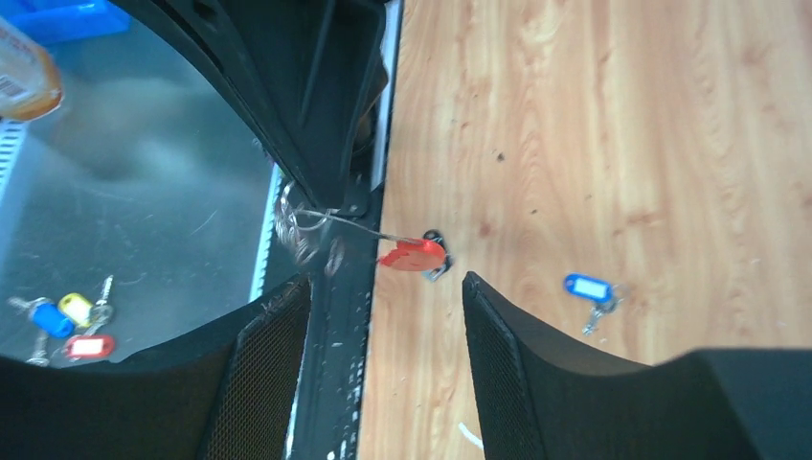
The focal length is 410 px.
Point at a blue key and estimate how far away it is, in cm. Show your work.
Location: (584, 287)
Endpoints: (564, 279), (613, 296)
Size in pixels = √((613 - 564)² + (296 - 279)²) = 52 px
Real size ≈ 5.1 cm
Distance from the camera = focal length × real size / size in pixels = 410 × 5.1 / 52 = 40.2 cm
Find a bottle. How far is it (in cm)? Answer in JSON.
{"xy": [29, 74], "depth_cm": 48.2}
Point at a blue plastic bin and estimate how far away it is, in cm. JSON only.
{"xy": [55, 21], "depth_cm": 52.1}
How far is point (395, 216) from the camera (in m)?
0.463
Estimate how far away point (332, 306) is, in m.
0.438
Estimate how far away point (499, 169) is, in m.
0.472
